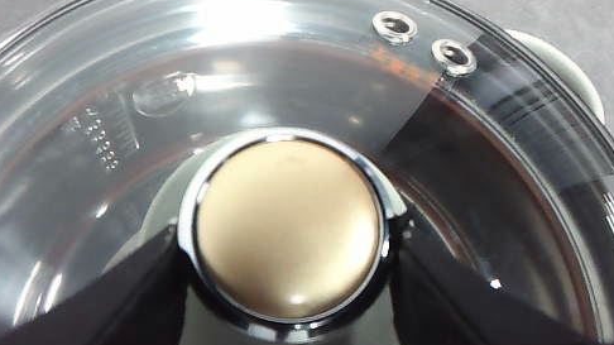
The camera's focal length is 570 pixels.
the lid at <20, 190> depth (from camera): 17.0 centimetres.
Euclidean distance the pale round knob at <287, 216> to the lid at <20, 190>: 9.8 centimetres.
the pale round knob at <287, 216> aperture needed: 3.6 centimetres.
